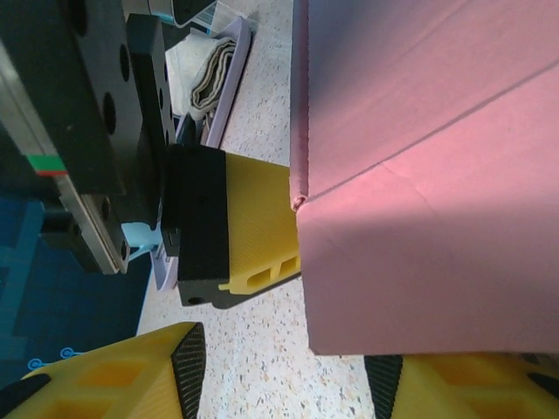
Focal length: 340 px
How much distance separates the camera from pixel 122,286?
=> 22.8 in
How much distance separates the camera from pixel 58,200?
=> 3.0 in
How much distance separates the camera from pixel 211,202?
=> 4.8 in
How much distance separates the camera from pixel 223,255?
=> 4.4 in
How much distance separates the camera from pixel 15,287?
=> 20.1 in
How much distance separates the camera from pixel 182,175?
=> 5.0 in
